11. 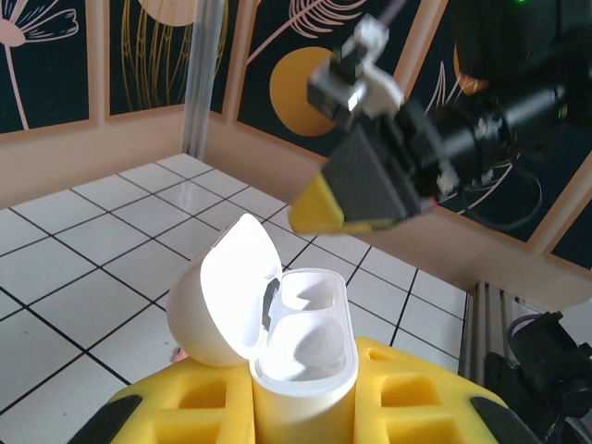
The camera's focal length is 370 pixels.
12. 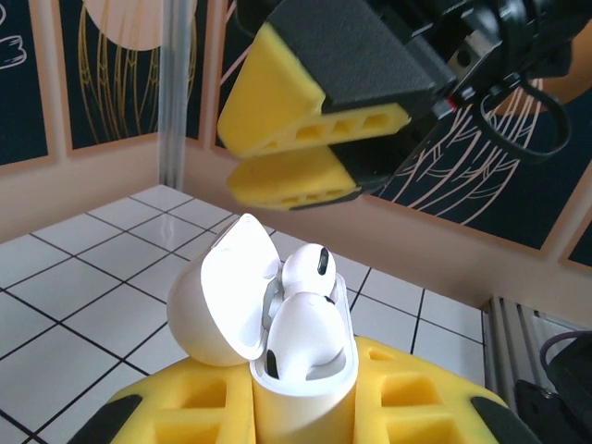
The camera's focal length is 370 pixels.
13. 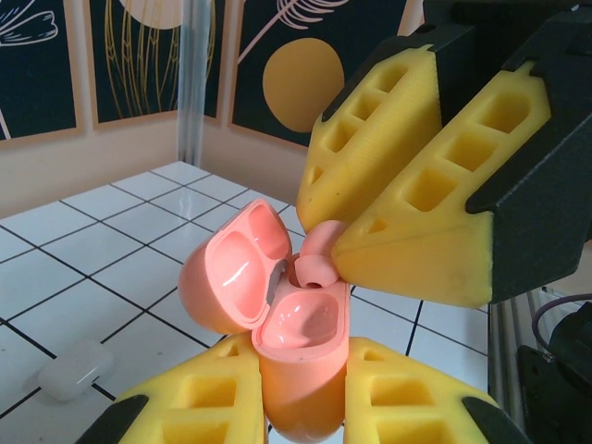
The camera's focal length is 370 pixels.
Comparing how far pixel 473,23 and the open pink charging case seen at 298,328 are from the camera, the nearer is the open pink charging case seen at 298,328.
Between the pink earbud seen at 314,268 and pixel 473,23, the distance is 9cm.
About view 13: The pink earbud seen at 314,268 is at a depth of 10cm.
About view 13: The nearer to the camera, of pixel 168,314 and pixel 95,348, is pixel 95,348.
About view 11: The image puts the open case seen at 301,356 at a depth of 7cm.
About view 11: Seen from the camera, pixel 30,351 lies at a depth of 39cm.
